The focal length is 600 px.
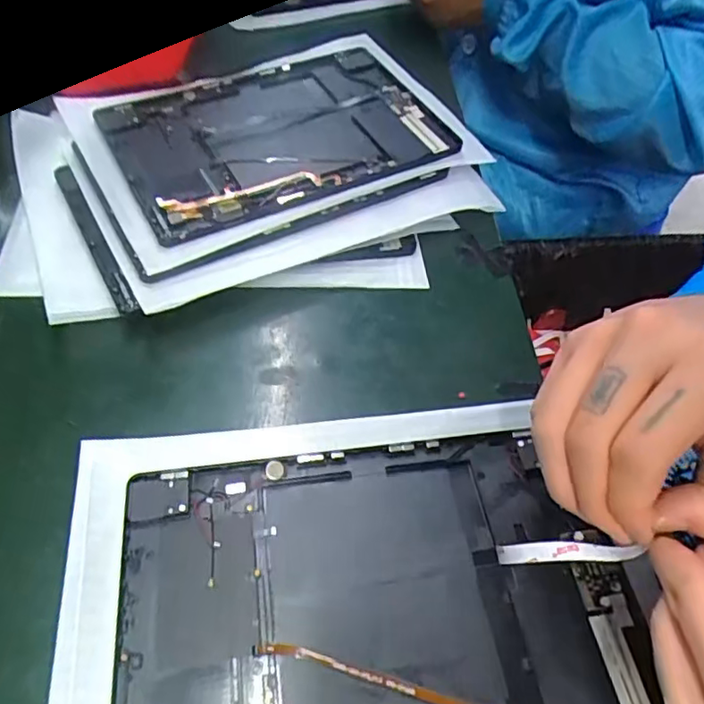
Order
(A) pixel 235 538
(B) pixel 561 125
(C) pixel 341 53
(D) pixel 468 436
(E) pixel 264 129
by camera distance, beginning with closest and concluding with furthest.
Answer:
(A) pixel 235 538, (D) pixel 468 436, (E) pixel 264 129, (C) pixel 341 53, (B) pixel 561 125

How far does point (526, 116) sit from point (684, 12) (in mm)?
167

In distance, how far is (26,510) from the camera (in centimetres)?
29.8

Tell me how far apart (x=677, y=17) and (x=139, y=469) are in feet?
1.838

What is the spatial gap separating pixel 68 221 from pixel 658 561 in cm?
39.1

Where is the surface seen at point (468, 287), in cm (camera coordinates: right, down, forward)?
(8.0, -4.4, 40.9)

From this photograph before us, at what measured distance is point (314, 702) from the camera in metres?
0.253

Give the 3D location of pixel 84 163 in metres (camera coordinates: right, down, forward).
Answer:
(-0.189, -0.133, 0.420)

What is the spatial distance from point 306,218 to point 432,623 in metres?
0.256

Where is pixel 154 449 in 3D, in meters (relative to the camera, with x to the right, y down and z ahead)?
(-0.105, 0.052, 0.315)

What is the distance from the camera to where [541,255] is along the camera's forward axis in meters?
0.661

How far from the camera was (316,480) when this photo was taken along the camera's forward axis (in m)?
0.313

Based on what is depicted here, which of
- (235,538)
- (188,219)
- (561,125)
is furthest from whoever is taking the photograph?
(561,125)

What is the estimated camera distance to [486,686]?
260 mm

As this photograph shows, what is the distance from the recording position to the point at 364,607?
27.8 cm

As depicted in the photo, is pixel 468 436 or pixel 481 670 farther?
pixel 468 436

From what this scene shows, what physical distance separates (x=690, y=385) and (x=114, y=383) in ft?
0.935

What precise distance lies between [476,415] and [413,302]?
93 mm

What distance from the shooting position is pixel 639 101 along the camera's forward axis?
533mm

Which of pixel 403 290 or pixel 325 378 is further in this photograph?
pixel 403 290

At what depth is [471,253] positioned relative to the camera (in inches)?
16.69

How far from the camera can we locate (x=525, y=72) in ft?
1.934

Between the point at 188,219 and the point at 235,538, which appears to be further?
the point at 188,219
